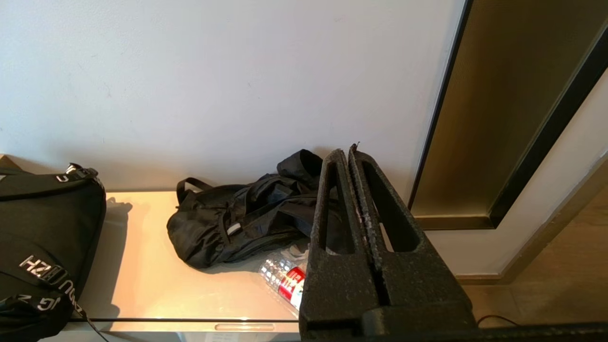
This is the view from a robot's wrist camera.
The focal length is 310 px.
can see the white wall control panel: No.
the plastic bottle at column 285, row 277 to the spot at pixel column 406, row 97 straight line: 0.45 meters.
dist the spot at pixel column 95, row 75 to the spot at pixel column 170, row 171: 0.30 meters.
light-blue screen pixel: Not in this picture.
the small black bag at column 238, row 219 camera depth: 0.69 meters.
